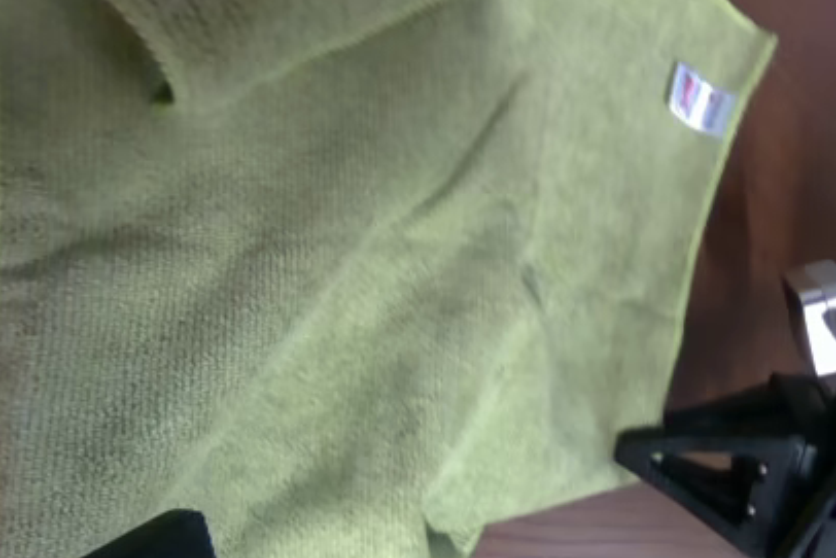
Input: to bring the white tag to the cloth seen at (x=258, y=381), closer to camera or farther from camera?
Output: Closer
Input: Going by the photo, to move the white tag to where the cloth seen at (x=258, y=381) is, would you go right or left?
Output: Left
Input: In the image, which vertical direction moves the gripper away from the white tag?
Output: Down
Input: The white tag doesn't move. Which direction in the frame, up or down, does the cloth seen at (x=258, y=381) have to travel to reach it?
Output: Up
